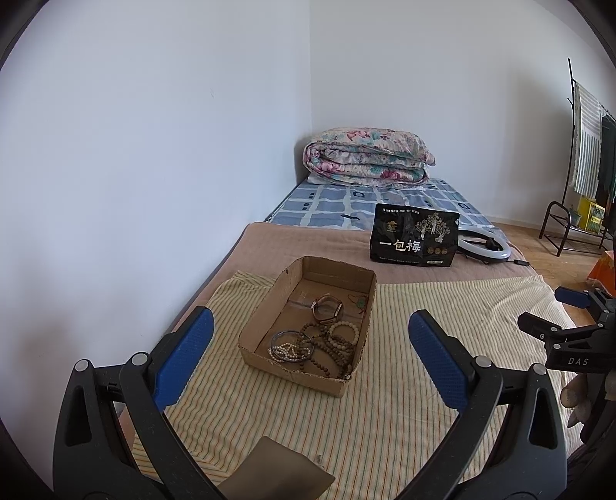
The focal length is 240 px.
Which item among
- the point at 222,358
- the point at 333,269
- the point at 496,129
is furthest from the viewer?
the point at 496,129

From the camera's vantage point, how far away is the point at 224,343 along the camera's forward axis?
0.374 metres

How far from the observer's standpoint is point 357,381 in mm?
313

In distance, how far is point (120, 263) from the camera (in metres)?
0.292

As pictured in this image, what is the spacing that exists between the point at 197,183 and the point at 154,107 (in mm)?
210

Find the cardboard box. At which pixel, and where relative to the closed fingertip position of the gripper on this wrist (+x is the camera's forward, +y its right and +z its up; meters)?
(292, 375), offset (0.153, -0.021, -0.144)

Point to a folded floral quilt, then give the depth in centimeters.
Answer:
(367, 157), 121.9 centimeters

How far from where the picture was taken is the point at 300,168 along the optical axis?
136.4 centimetres

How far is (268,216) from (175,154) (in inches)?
22.14

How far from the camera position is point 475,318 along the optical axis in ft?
1.288

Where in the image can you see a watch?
(326, 309)

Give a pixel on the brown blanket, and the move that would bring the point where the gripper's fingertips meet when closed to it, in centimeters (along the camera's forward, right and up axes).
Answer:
(292, 246), offset (54.6, -4.6, 2.5)

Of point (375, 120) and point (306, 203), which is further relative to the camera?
point (375, 120)

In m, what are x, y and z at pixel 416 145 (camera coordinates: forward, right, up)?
(1.102, 0.577, 0.521)

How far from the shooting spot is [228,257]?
0.648m

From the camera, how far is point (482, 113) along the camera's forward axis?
1255mm

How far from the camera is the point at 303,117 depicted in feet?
4.417

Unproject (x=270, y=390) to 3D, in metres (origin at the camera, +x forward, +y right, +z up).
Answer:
(0.301, -0.057, -0.221)

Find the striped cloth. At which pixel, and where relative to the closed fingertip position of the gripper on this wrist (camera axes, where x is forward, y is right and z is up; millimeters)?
[404,403], offset (138, 142, -202)

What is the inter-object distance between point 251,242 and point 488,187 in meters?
1.916

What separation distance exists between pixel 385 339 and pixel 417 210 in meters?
0.334

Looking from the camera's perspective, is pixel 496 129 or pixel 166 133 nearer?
pixel 166 133

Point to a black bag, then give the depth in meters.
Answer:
[415, 240], 0.565 meters
